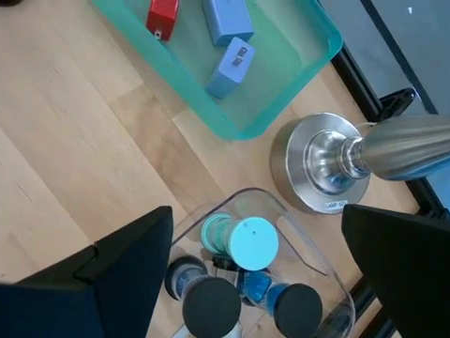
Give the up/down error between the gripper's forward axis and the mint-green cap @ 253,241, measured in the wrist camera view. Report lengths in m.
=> Go 0.091 meters down.
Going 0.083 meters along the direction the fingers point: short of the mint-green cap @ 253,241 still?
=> yes
